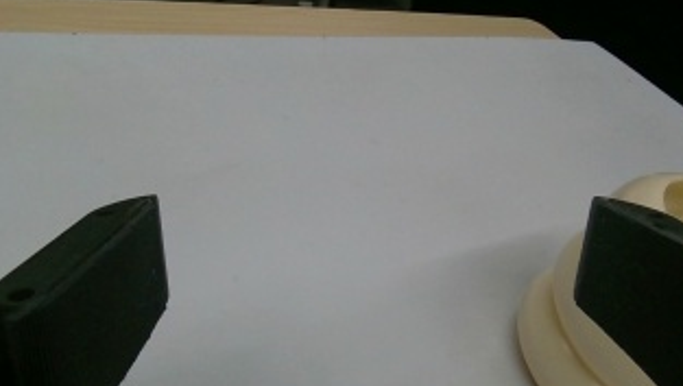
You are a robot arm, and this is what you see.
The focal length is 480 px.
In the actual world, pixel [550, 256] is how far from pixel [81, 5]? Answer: 41.1 centimetres
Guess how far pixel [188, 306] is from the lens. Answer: 21.0 centimetres
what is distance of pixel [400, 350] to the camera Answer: 22.1 centimetres
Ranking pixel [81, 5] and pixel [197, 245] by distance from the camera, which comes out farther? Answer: Pixel [81, 5]
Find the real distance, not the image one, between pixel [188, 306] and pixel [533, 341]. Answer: 16.2 centimetres
